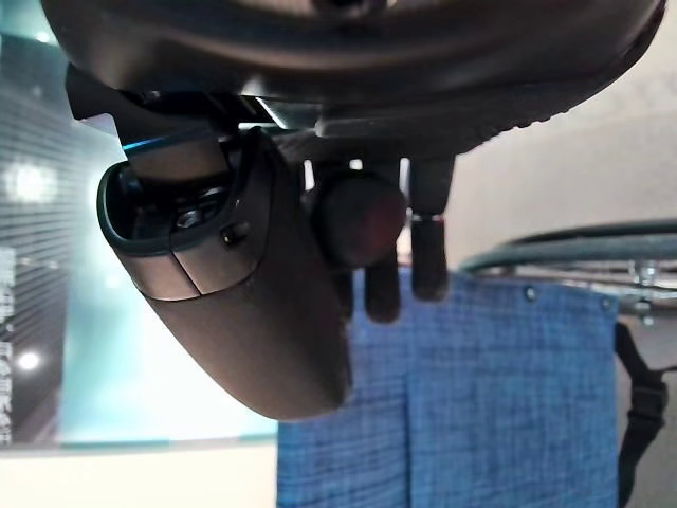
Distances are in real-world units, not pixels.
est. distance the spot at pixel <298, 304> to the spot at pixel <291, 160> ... 43 millimetres.
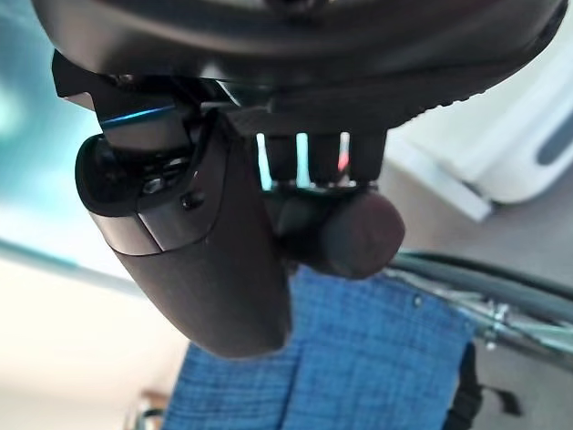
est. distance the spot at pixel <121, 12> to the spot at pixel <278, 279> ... 62 millimetres.
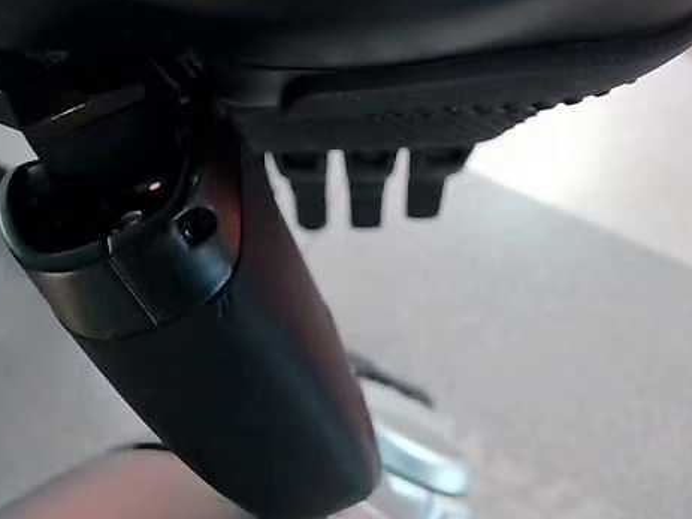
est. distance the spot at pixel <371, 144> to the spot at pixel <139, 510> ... 148 millimetres.
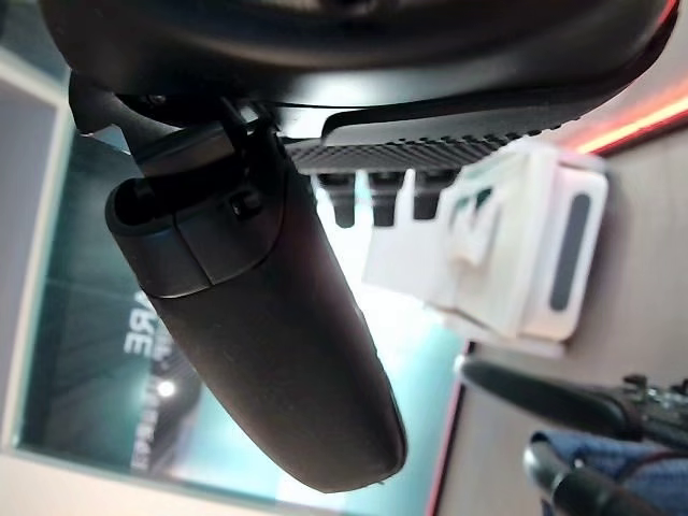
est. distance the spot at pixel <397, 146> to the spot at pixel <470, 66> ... 28 millimetres.
